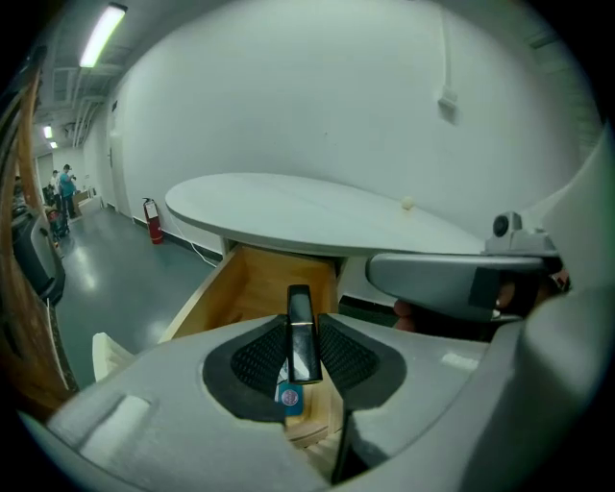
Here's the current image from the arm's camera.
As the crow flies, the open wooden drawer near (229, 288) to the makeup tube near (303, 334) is 24.9 centimeters.
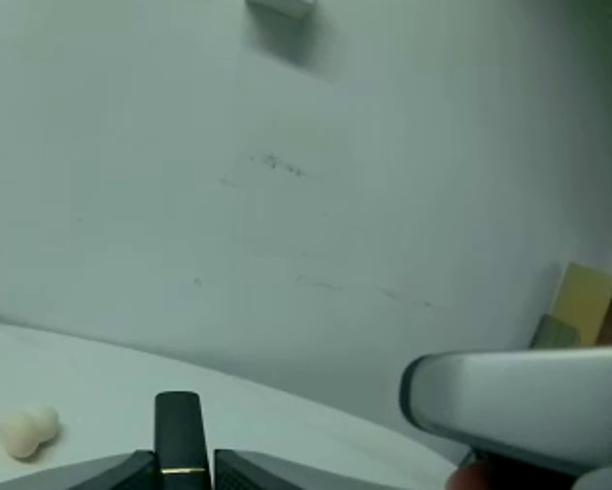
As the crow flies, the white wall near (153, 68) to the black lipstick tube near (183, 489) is 45.1 centimeters.
